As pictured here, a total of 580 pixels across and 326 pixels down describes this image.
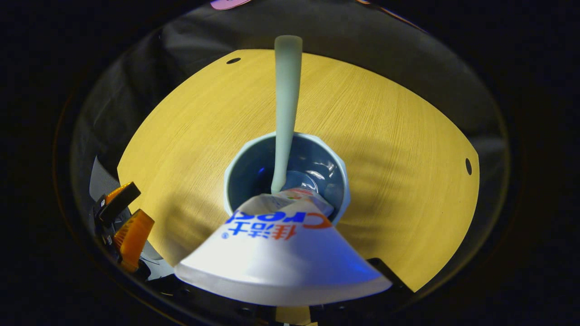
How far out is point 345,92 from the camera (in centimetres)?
26.6

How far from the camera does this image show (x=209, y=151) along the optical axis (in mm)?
229

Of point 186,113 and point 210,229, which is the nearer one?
point 210,229

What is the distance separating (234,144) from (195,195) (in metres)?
0.120

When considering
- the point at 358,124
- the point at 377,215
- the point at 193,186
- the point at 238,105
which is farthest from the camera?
the point at 238,105

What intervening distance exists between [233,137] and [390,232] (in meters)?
0.319

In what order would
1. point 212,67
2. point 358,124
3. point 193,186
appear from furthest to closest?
point 212,67 > point 358,124 > point 193,186

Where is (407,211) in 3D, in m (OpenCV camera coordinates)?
(0.195, 0.085, 0.173)

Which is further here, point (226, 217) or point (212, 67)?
point (212, 67)

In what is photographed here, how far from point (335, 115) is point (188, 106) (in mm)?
365

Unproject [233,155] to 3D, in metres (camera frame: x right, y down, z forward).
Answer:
(-0.093, -0.022, 0.223)

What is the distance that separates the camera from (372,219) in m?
0.177

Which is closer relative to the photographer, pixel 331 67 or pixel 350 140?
pixel 350 140

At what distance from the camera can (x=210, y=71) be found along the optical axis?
1.122ft

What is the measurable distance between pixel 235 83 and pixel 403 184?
444 millimetres

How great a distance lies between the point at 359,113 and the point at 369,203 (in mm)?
189

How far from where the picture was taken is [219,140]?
0.235 m

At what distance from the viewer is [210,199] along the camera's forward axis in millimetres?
201

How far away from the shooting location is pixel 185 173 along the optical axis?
21.8cm

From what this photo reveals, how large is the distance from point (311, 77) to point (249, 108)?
182 millimetres

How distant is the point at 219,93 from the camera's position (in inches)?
11.23

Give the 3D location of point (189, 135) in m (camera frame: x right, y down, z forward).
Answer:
(-0.215, -0.075, 0.247)

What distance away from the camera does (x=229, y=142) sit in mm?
232
